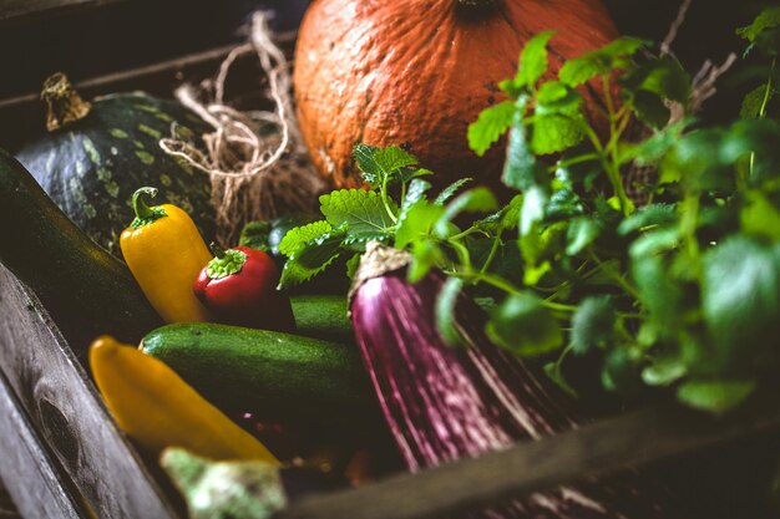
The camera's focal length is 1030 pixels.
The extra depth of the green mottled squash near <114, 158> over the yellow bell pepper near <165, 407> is 0.199 m.
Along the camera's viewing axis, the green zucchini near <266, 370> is 0.548 m out.
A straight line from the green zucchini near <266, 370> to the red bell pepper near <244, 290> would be 0.052 m long.
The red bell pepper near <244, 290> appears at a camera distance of 0.575 m.
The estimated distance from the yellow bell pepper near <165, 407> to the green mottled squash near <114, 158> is 0.255 m.
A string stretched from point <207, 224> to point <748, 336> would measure 0.422 m.
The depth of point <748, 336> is 0.375 m.
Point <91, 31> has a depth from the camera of 0.866 m.
